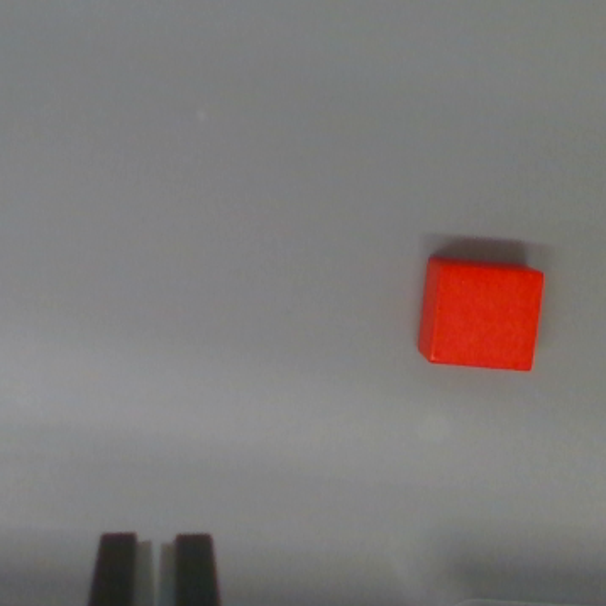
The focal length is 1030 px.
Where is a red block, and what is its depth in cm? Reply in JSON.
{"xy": [481, 315], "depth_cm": 44.6}
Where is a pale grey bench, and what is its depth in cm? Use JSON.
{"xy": [119, 105], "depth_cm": 45.3}
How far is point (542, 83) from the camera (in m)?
0.45
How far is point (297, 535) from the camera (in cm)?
47.9
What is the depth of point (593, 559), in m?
0.48
